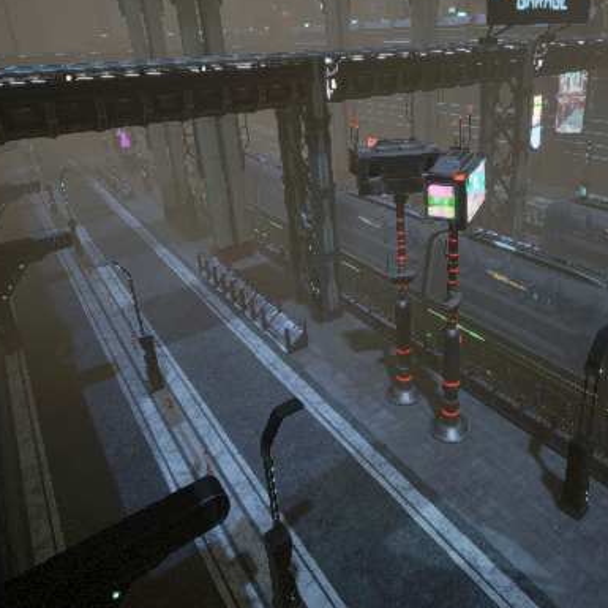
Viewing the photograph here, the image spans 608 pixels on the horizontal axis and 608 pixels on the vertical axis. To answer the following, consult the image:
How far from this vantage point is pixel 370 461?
16.9m

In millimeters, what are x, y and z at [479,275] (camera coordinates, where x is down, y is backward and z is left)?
(-1147, -19522, -7055)

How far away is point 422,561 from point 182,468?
26.7ft

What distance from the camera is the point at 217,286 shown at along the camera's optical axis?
2919cm

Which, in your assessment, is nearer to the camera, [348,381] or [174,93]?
[174,93]

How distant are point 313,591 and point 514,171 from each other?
77.0 ft

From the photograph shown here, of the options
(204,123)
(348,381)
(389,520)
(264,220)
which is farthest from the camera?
(264,220)

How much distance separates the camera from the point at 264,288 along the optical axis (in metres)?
28.5

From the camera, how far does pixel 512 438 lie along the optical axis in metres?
16.8

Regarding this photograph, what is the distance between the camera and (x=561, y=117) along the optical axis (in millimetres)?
36891

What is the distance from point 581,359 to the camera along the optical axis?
696 inches

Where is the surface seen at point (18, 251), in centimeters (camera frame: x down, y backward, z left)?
(-246, -2375, 1200)

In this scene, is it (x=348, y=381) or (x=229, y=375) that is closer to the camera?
(x=348, y=381)

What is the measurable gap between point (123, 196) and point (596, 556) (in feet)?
142

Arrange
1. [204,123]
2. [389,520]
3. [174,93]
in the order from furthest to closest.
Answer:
[204,123] > [174,93] > [389,520]

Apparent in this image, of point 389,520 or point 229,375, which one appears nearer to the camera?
point 389,520

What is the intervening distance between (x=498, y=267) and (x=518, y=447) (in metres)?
7.11

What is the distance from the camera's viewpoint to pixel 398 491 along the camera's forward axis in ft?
51.9

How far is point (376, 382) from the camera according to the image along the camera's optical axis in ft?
66.5

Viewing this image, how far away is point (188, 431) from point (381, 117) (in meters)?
47.7

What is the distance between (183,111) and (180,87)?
797 millimetres

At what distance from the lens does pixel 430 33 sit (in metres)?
32.0

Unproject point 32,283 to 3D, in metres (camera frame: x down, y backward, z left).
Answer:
(-1.51, -32.20, 15.36)
